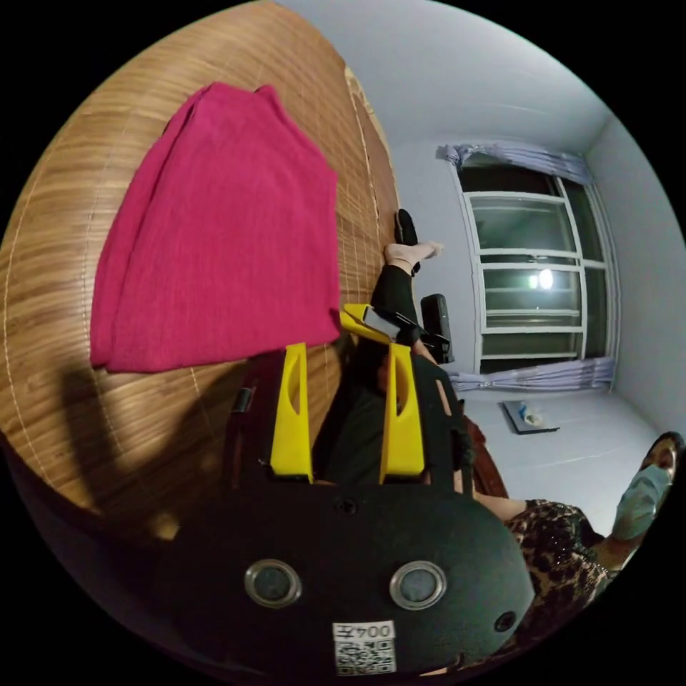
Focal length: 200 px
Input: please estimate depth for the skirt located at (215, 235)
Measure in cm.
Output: Roughly 14.1 cm.
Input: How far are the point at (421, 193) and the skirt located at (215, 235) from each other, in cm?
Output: Roughly 282.1 cm.
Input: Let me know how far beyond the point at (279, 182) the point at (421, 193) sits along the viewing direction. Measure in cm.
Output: Roughly 177.0 cm.
